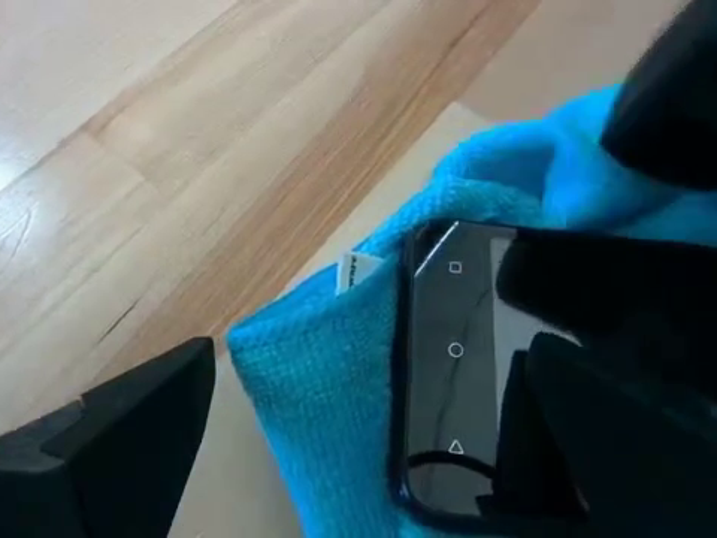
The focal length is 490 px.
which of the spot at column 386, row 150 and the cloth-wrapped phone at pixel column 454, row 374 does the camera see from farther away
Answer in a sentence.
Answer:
That would be the spot at column 386, row 150.
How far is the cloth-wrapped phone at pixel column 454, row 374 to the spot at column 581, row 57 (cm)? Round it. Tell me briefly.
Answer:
approx 16 cm
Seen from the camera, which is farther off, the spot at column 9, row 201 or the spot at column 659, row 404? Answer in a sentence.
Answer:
The spot at column 9, row 201 lies farther out.
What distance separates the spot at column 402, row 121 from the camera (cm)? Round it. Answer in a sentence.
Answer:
The camera is 19 cm from the spot at column 402, row 121.
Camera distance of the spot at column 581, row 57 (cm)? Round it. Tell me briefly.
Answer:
21 cm.
